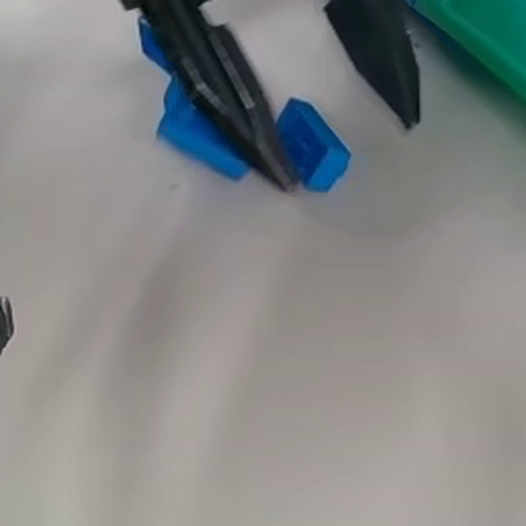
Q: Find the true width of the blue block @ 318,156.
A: Around 0.6 inches, I'd say.
